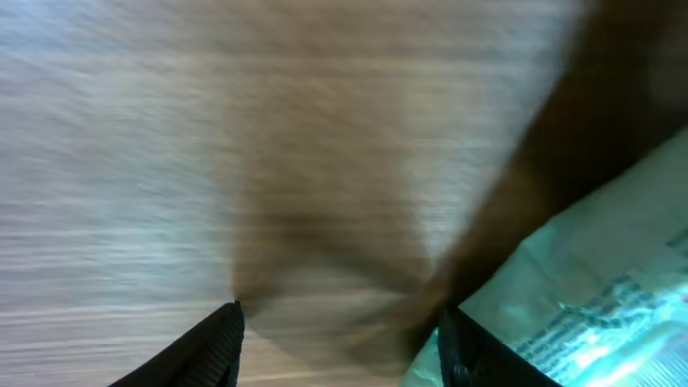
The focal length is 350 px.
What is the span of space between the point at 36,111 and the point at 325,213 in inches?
2.47

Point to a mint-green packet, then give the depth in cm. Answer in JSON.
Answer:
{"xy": [602, 281], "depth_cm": 7.8}

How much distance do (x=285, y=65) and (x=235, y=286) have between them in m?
0.060

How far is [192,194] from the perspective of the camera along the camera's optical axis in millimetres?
80

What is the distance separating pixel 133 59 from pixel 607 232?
106 mm

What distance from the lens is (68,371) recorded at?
0.105m

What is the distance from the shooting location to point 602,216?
80 millimetres

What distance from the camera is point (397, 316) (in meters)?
0.106

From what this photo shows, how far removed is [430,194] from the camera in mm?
86

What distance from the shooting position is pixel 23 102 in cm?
6.7

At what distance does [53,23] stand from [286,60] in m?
0.041

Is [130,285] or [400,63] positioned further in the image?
[130,285]

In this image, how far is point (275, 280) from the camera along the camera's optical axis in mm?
95

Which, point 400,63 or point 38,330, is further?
point 38,330

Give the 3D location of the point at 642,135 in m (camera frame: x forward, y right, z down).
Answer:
(0.083, 0.073, -0.014)

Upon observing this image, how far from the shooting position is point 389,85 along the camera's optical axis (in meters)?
0.072

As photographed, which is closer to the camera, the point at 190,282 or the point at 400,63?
the point at 400,63

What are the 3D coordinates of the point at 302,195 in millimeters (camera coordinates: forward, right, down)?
(83, -9, 1)
